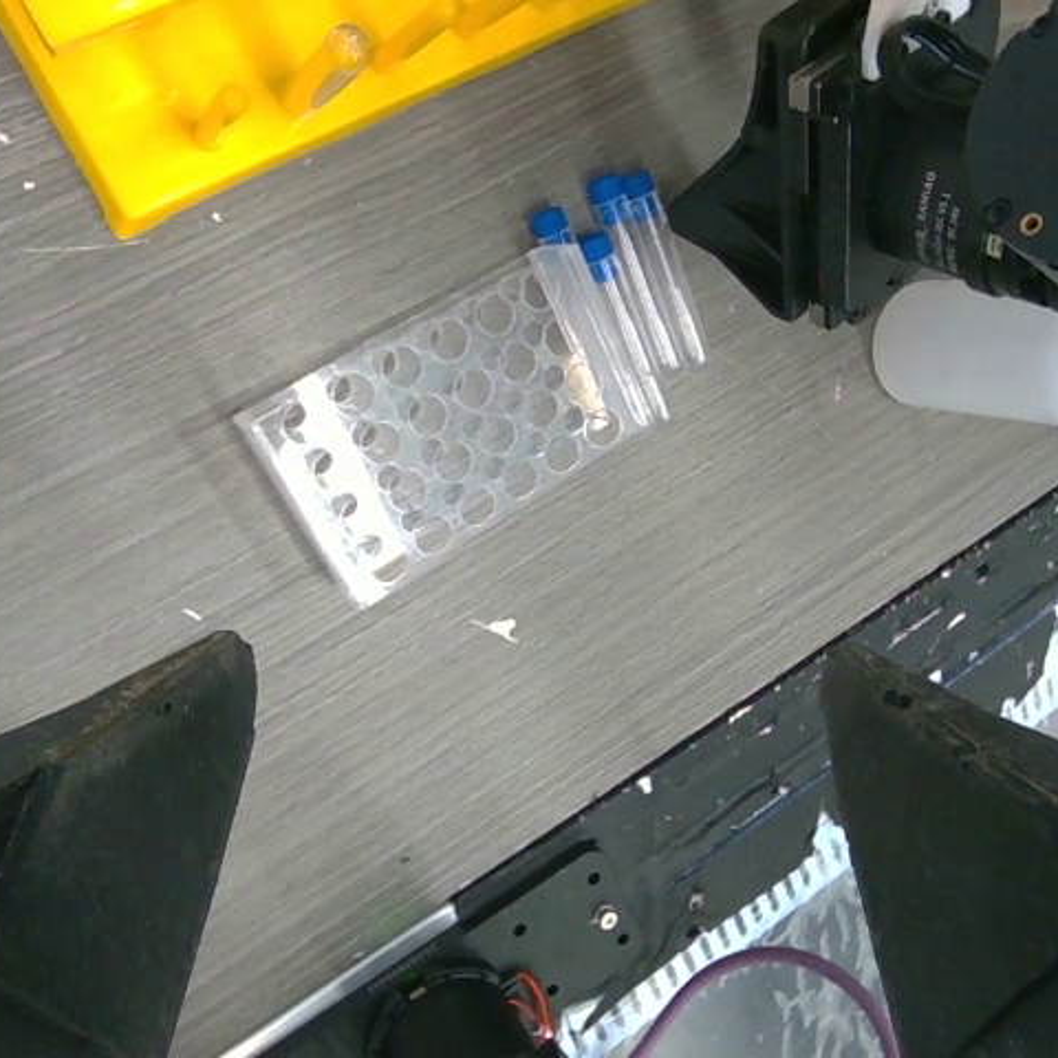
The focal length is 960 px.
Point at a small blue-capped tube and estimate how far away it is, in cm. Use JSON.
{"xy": [651, 236], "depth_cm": 38.2}
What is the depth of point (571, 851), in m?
0.43
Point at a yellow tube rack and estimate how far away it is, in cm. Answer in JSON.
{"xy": [197, 89], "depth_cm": 29.4}
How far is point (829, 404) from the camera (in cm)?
44.3
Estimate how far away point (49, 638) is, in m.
0.32
